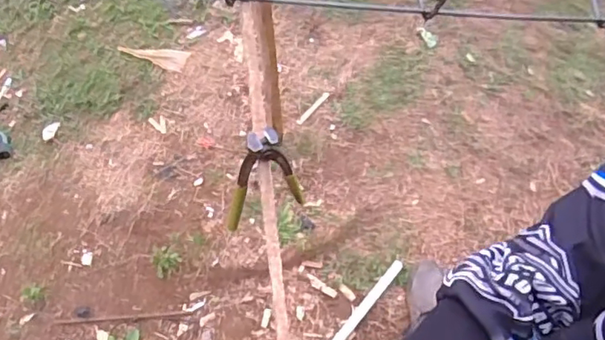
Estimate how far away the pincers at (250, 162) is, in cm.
65.8
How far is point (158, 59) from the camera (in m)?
1.758
